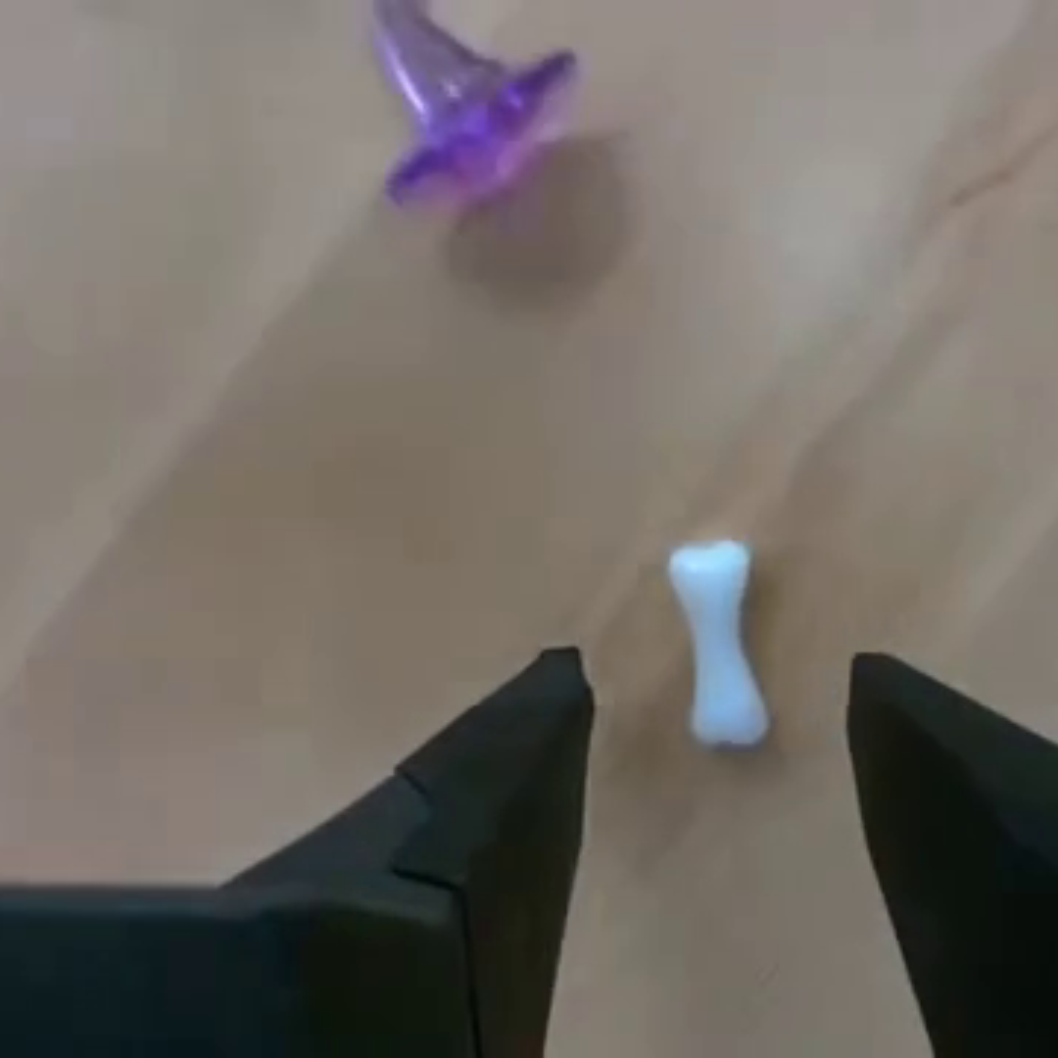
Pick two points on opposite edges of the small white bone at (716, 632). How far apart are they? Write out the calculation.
Real size ≈ 2.6 cm
Endpoints: (707, 540), (729, 748)
Size in the image = sqrt((729 - 707)^2 + (748 - 540)^2) = 209 px
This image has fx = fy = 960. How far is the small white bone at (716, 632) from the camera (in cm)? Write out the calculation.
Distance = focal length * real size / size in the image = 960 * 2.6 / 209 = 11.9 cm
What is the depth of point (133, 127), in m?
0.101
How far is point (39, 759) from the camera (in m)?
0.109
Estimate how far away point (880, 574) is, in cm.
12.0
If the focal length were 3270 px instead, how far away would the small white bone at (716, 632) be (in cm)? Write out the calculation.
Distance = focal length * real size / size in the image = 3270 * 2.6 / 209 = 40.7 cm
